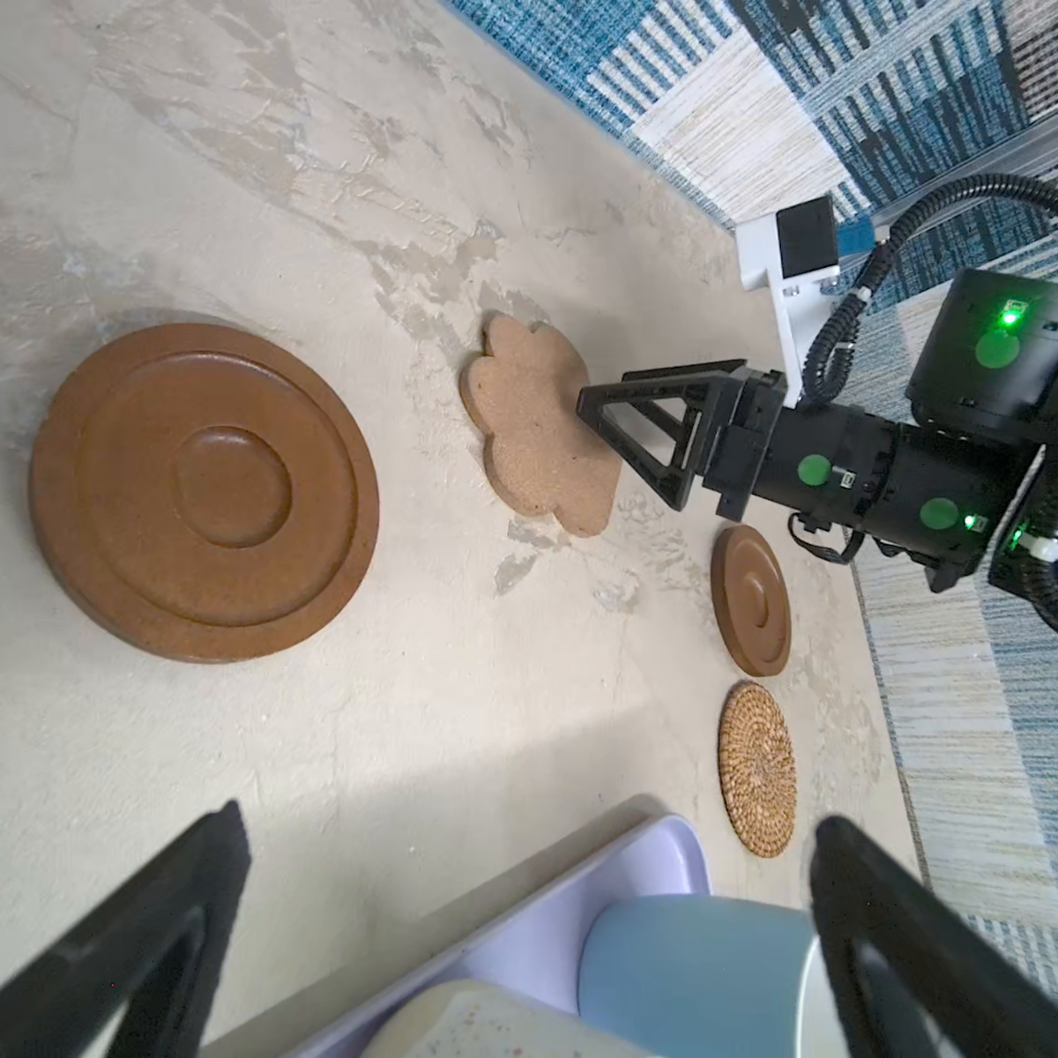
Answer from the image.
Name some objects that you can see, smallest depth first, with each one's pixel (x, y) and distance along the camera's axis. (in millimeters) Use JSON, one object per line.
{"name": "brown wooden round coaster", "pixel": [200, 492], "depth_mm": 198}
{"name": "light blue cup", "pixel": [677, 976], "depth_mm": 231}
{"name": "lavender plastic tray", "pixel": [533, 949], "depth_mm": 253}
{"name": "flower-shaped cork coaster", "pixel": [540, 458], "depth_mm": 322}
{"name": "woven round coaster", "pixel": [757, 766], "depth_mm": 417}
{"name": "brown wooden round coaster", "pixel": [749, 595], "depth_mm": 462}

